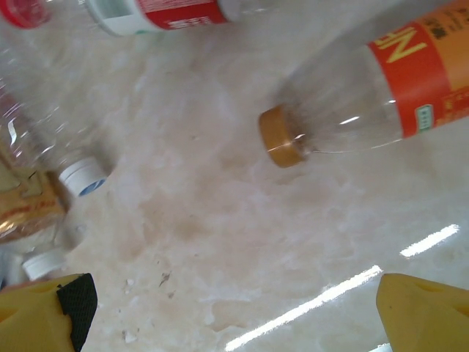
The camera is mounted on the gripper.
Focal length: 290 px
The white cap at pixel (83, 176), as compared with the red label at pixel (168, 14), is found further to the left in the image.
Pushing the white cap at pixel (83, 176) to the orange-red label at pixel (422, 58) moves it, in depth from the camera, closer
toward the bottle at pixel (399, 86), the camera-relative depth direction for the white cap at pixel (83, 176): closer
In this shot, the vertical image direction of the red label at pixel (168, 14) with respect to the white cap at pixel (83, 176) is up.
Best lateral move for the gripper to clear the orange-red label at pixel (422, 58): left.
If the robot picked up the white cap at pixel (83, 176), it would carry it to the bottle by moving it to the right in the frame.
In image terms, the vertical direction the orange-red label at pixel (422, 58) must move to reach the white cap at pixel (83, 176) is down.
The vertical direction in the picture that takes the bottle to the white cap at pixel (83, 176) is down.
